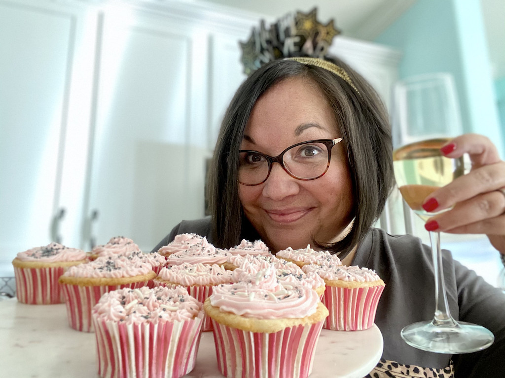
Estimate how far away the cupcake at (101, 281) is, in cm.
27.9
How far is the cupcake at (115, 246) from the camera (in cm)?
38.6
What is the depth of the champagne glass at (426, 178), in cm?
20.7
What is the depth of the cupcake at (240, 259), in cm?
31.2
